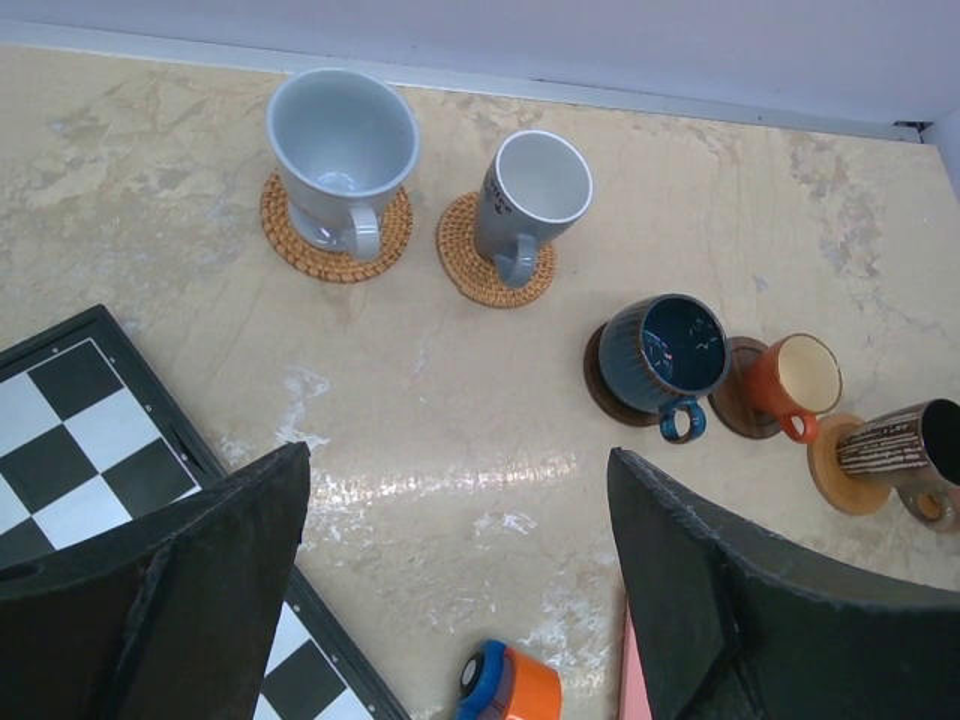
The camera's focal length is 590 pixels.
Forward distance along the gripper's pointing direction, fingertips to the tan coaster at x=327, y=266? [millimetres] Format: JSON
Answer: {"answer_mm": 244}
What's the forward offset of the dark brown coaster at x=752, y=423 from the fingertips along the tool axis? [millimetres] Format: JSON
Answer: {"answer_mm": 206}
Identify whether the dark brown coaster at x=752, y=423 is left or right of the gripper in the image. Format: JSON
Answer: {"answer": "right"}
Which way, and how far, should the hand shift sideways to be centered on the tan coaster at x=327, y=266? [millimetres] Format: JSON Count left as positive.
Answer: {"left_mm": 103}
